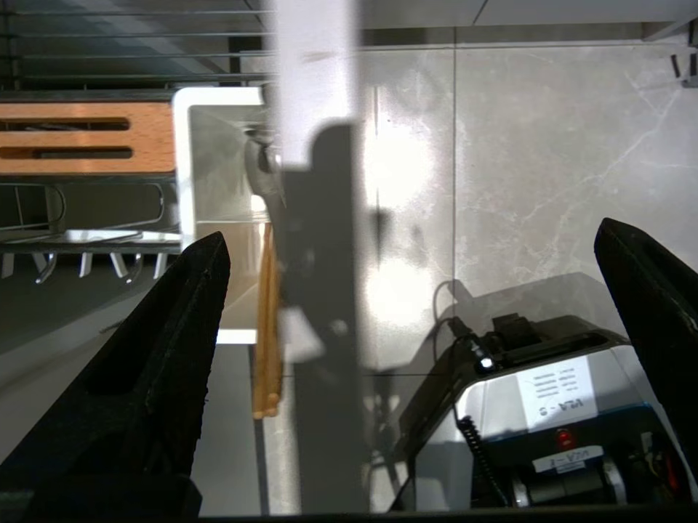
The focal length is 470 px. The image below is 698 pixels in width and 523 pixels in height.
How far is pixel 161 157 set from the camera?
0.318 meters

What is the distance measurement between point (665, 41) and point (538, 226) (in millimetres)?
363

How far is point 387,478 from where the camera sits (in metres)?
0.994

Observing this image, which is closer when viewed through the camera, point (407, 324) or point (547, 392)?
point (547, 392)

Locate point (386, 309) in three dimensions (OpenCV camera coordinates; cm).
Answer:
(7.1, 9.0, 90.0)

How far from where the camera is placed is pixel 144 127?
1.039ft

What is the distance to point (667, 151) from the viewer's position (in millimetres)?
794

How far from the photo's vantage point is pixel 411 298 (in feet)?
2.929

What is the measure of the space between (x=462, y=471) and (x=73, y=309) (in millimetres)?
548

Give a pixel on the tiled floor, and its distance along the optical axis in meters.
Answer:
(562,160), 0.797 meters

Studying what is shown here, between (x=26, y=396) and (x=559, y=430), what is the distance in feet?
2.070

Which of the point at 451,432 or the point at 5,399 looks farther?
the point at 451,432

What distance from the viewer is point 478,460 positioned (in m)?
0.661

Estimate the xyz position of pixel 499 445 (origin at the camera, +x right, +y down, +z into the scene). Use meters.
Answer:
(0.216, 0.266, 0.665)

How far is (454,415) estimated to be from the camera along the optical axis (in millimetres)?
661

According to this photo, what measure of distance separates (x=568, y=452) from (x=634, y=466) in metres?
0.153

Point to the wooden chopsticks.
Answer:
(267, 326)

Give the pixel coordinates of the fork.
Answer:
(261, 168)

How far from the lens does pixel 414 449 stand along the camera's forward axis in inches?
27.58

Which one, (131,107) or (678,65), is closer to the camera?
(131,107)
